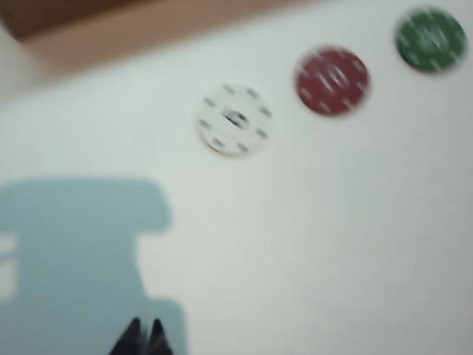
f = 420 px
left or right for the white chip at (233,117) right
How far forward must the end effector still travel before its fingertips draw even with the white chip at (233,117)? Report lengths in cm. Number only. 14.0
